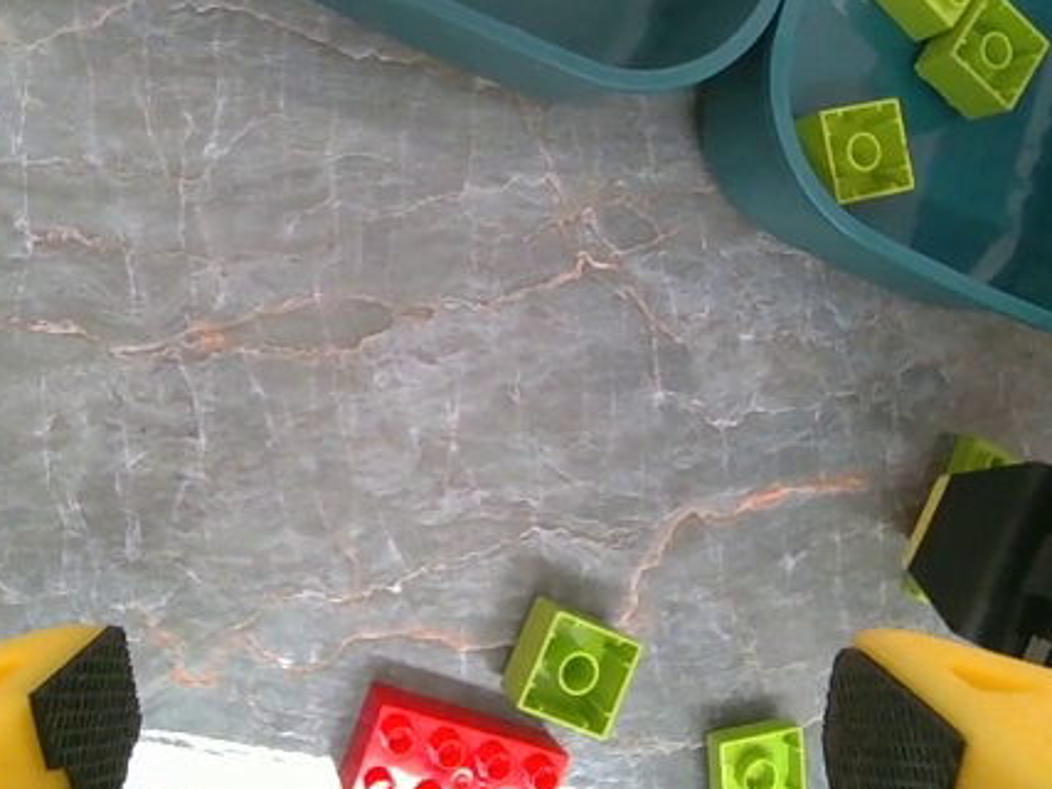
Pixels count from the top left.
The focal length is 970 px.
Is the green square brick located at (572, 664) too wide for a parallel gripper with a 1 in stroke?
yes
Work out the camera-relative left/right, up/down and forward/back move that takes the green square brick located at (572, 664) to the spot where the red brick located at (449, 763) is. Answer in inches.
1.5 in to the left / 0.9 in down / 0.6 in back
